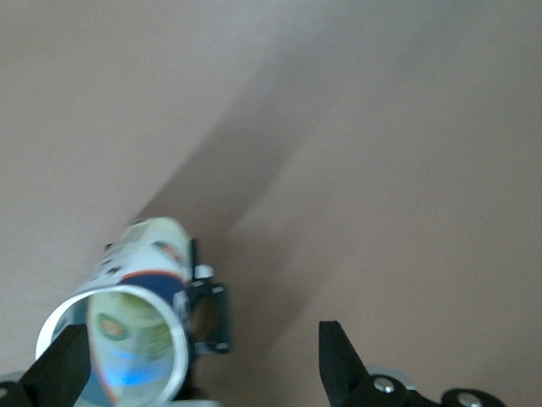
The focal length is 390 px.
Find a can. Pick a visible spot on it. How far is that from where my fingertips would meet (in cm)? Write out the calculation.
Where the fingertips would meet: pixel (205, 329), depth ≈ 16.4 cm
Can: pixel (144, 357), depth ≈ 23.6 cm
Ahead = object depth - fingertip depth = 23.6 - 16.4 = 7.2 cm
Right of the fingertips ≈ -4.2 cm
Down from the fingertips ≈ 4.4 cm
Total distance = sqrt(ahead^2 + right^2 + down^2) = sqrt(7.2^2 + (-4.2)^2 + 4.4^2) = 9.4 cm
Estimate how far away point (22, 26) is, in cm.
36.2
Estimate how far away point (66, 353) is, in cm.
12.8
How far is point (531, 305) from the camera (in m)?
0.438
